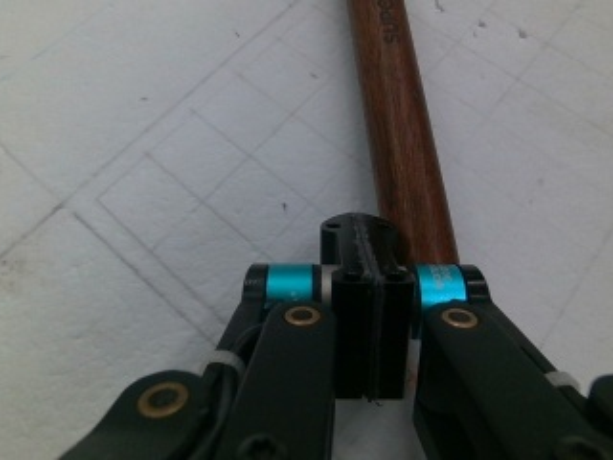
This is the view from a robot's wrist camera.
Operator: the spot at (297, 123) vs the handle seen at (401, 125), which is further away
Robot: the spot at (297, 123)
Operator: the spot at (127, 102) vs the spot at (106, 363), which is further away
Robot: the spot at (127, 102)
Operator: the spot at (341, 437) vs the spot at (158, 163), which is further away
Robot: the spot at (158, 163)
